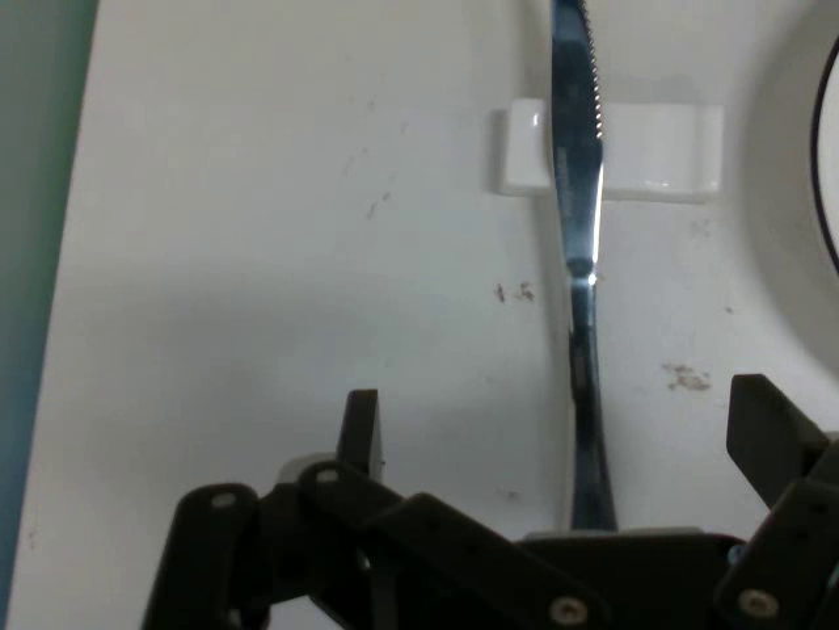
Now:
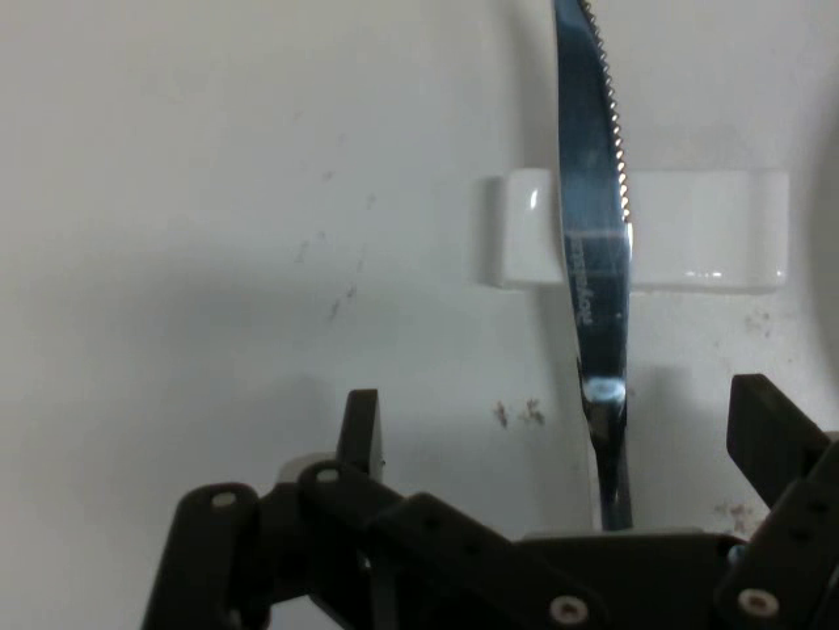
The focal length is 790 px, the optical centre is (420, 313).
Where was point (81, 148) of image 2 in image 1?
[174, 79]
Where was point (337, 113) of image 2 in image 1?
[378, 56]
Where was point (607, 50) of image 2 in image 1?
[592, 13]
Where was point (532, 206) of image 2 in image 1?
[529, 128]
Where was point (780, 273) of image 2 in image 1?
[715, 183]
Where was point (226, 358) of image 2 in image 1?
[283, 247]
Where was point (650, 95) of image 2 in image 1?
[625, 48]
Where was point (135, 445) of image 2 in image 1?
[210, 313]
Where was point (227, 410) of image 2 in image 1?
[283, 287]
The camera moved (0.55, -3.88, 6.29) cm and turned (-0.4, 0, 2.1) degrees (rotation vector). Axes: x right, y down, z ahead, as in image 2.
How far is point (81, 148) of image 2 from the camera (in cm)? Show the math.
Match in image 1: (174, 79)
Lens distortion: small
Corrected for the turn = (174, 79) rotated by (0.4, 0, -2.1) degrees = (165, 82)
Parallax in x = 165 - 81 = 84 px
Pixels from centre = 165 - 420 = -255 px
Depth = (focal length * move right - pixels from centre * move ahead) / parallax = (790 * 0.55 - (-255) * 6.29) / 84 = (434.5 - (-1603.95)) / 84 = 2038.45 / 84 = 24.3 cm
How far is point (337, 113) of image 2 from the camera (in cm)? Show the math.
Match in image 1: (378, 56)
Lens distortion: small
Corrected for the turn = (378, 56) rotated by (0.4, 0, -2.1) degrees = (368, 52)
Parallax in y = 52 - 113 = -61 px
Pixels from centre = 52 - 313 = -261 px
Depth = (focal length * move down - pixels from centre * move ahead) / parallax = (790 * (-3.88) - (-261) * 6.29) / (-61) = (-3065.2 - (-1641.69)) / (-61) = -1423.51 / (-61) = 23.3 cm
